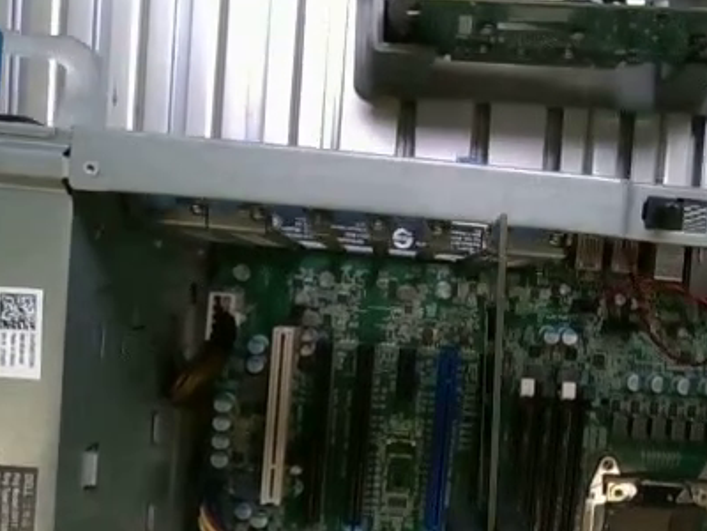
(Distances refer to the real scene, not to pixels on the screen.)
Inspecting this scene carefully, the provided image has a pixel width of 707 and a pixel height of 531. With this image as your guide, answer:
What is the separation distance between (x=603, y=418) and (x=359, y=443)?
0.13m

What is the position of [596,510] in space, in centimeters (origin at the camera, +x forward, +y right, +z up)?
(34.2, 12.6, -12.7)

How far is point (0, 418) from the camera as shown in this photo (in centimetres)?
20.7

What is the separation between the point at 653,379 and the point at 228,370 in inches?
8.44

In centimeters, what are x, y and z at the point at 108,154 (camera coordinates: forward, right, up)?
(20.5, -6.8, 3.0)

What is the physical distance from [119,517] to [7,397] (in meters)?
0.08

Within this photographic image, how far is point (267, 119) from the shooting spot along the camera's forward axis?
375 millimetres

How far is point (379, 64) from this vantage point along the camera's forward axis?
0.35 meters

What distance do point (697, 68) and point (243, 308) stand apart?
0.25 m

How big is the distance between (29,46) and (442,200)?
5.68 inches

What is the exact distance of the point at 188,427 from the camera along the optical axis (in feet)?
1.12

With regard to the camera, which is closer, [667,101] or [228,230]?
[228,230]

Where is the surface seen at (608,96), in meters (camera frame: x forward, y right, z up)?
(0.366, 0.136, 0.090)

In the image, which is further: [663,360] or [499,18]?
[663,360]

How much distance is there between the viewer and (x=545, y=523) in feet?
1.12

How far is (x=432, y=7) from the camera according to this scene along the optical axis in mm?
306

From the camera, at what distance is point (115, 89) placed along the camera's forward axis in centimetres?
37.7

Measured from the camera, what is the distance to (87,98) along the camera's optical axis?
0.783 feet

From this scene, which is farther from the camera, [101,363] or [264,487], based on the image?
[264,487]

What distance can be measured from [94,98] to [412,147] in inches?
6.94

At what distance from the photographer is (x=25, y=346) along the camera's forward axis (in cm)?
20.8

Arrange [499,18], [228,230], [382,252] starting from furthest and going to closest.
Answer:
[382,252]
[499,18]
[228,230]

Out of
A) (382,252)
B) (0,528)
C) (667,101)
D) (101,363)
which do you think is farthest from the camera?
(667,101)
